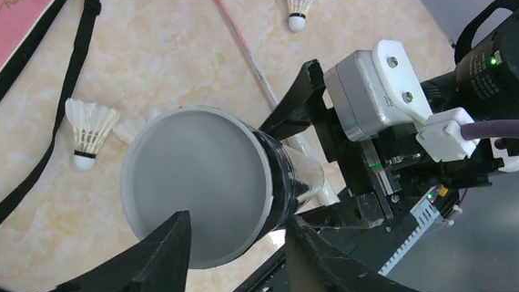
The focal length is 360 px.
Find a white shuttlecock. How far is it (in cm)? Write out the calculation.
Position in the image: (93, 120)
Opposite edges: (76, 165), (94, 103)
Apparent span = √((94 − 76)² + (165 − 103)²) = 65 px
Real span ≈ 8.0 cm
Depth = focal length × real span / apparent span = 360 × 8.0 / 65 = 44.3 cm
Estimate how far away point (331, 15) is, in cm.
61.4
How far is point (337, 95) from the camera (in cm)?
18.9
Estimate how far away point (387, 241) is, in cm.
57.1
